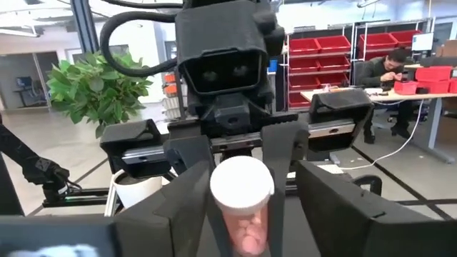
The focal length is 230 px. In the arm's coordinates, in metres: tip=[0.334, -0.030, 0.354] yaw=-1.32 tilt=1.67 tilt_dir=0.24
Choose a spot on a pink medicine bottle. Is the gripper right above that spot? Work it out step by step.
Pink medicine bottle: at (241, 184)
Where the gripper would land: (251, 168)
Gap right in the image ≈ -0.006 m
Gap up in the image ≈ -0.012 m
Image right, in the arm's axes = (cos(yaw), sin(yaw)) = (cos(-1.32), sin(-1.32)) = (0.248, -0.969)
Image up, in the arm's axes = (-sin(yaw), cos(yaw)) = (0.969, 0.248)
Move = gap right · image right + gap up · image up = -0.006 · (0.248, -0.969) + (-0.012) · (0.969, 0.248) = (-0.013, 0.003) m
New position = tip + move = (0.334, -0.030) + (-0.013, 0.003) = (0.321, -0.027) m
Length of the move = √((-0.013)² + 0.003²) = 0.013 m
Lined up (within 0.02 m)? 0.013 < 0.02, so yes
